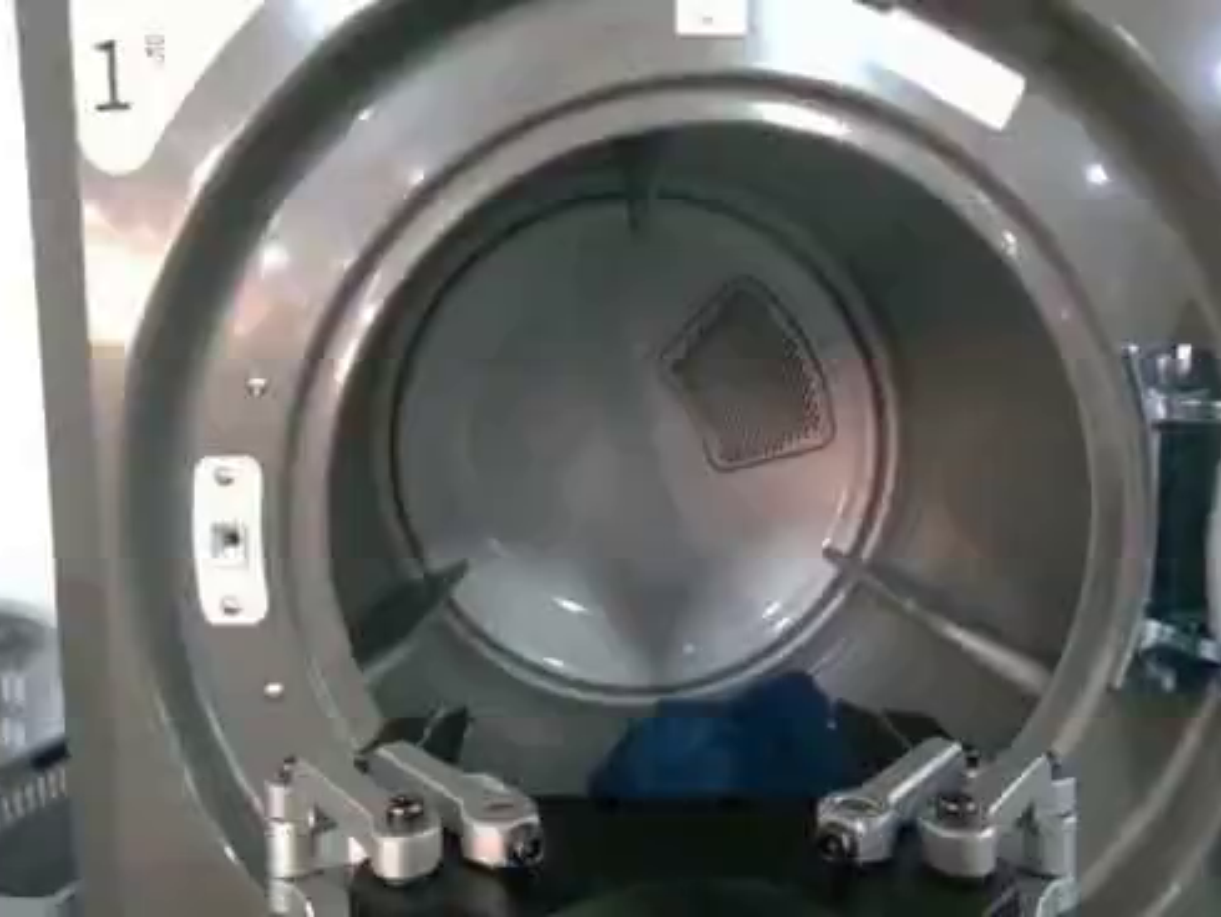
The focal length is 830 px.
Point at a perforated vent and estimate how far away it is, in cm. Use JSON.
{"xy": [743, 375], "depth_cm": 15.1}
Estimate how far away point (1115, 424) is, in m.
0.060
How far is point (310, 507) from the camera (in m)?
0.060
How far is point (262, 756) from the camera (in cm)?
6.1
